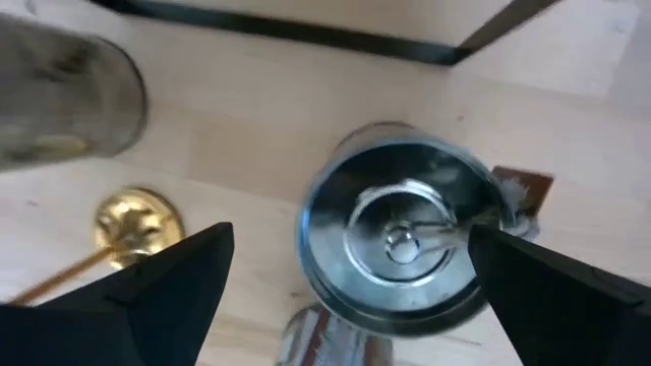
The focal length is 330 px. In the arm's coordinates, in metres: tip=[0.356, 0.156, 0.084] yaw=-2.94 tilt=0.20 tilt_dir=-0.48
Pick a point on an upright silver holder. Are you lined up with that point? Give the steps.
Upright silver holder: pixel (401, 239)
Spot straight below the gripper: (357, 226)
Error right in the image ~ 0.016 m
Error up in the image ~ -0.003 m
Image right, in the arm's axes = (cos(yaw), sin(yaw)) = (cos(-2.94), sin(-2.94)) = (-0.980, -0.200)
Image up, in the arm's axes = (-sin(yaw), cos(yaw)) = (0.200, -0.980)
Move = error right * image right + error up * image up = 0.016 * (-0.980, -0.200) + (-0.003) * (0.200, -0.980) = (-0.016, 0.000) m
Goal = tip + move = (0.356, 0.156) + (-0.016, 0.000) = (0.340, 0.156) m
Length of the move = sqrt((-0.016)**2 + 0.000**2) = 0.016 m
Lined up (within 0.02 m)? 0.016 < 0.02, so yes
